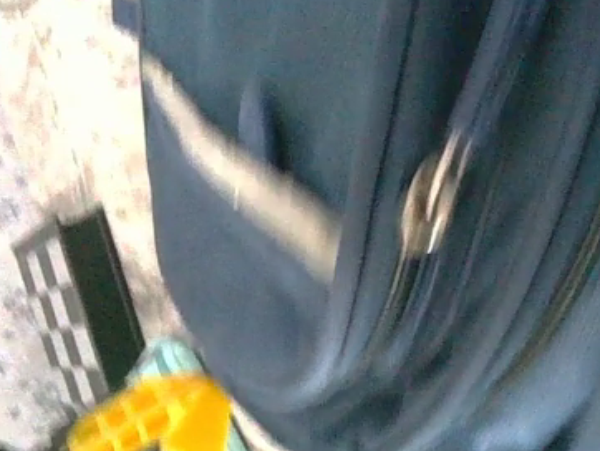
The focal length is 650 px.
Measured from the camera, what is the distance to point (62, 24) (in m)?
0.58

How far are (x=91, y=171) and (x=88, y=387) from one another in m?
0.20

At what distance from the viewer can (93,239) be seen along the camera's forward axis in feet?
1.98

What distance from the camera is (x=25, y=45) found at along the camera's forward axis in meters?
0.67

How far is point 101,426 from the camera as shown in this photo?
0.926ft

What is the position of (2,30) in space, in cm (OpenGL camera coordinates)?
(-31.3, 20.5, -72.3)

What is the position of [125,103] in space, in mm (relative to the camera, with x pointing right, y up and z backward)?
(-134, 94, -520)

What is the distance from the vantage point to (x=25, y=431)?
0.76m

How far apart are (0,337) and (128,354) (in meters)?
0.26

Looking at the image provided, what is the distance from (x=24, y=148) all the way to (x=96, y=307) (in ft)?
0.87

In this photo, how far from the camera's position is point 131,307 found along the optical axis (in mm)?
605

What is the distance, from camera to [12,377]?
76.6 centimetres

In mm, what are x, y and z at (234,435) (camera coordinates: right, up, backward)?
(-49, -159, -492)

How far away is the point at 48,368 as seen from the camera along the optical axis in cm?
78.7

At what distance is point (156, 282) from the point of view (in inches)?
21.77
